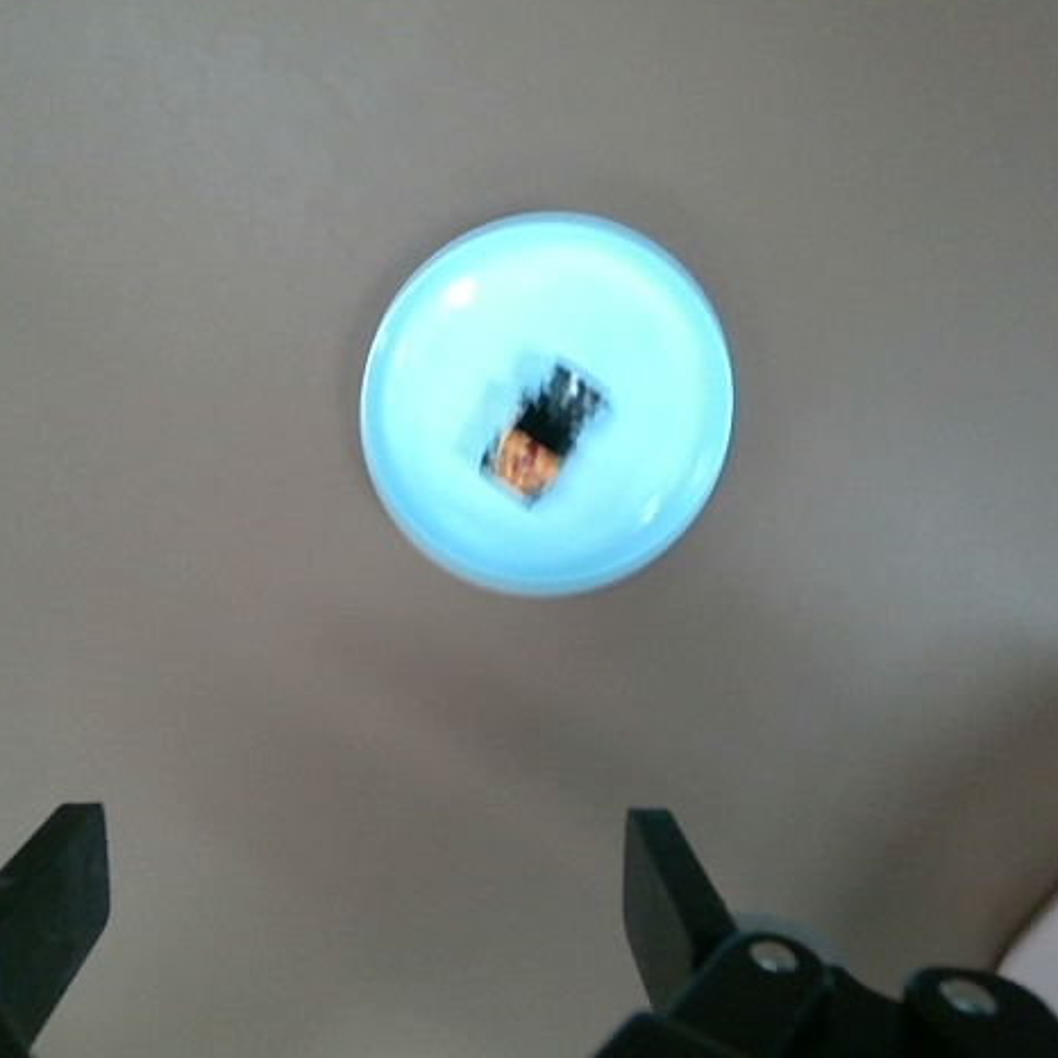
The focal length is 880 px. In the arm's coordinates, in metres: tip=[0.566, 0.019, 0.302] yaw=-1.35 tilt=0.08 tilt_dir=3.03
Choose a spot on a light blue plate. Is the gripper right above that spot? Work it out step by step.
Light blue plate: pixel (532, 291)
Where the gripper would land: (415, 546)
Error right in the picture: about 0.062 m
Error up in the picture: about 0.130 m
Picture right, in the arm's axes = (cos(yaw), sin(yaw)) = (cos(-1.35), sin(-1.35)) = (0.219, -0.976)
Picture up, in the arm's axes = (-sin(yaw), cos(yaw)) = (0.976, 0.219)
Move = error right * picture right + error up * picture up = 0.062 * (0.219, -0.976) + 0.130 * (0.976, 0.219) = (0.140, -0.032) m
Goal = tip + move = (0.566, 0.019) + (0.140, -0.032) = (0.706, -0.013) m
Distance to move = sqrt(0.140^2 + (-0.032)^2) = 0.144 m
Lined up (within 0.02 m)? 0.144 >= 0.02, so no
